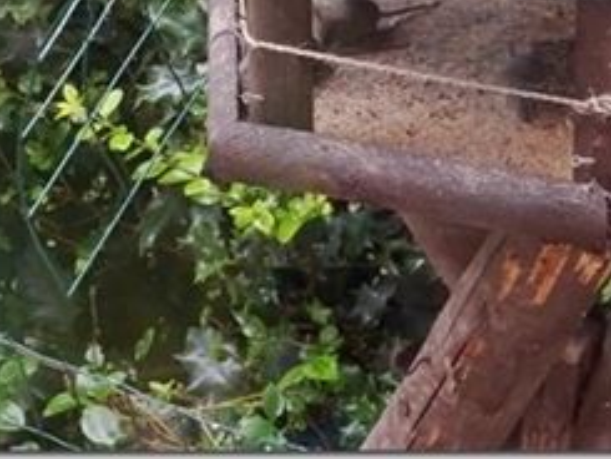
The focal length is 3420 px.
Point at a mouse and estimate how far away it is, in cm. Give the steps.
Pixel: (357, 23)
Endpoints: (315, 28), (437, 3)
Span in pixels = sqrt((437 - 315)**2 + (28 - 3)**2) = 125 px
Actual span ~ 8.5 cm
Depth = focal length * actual span / span in pixels = 3420 * 8.5 / 125 = 232.6 cm
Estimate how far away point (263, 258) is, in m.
3.38
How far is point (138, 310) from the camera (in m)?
3.44
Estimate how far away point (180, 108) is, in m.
3.18
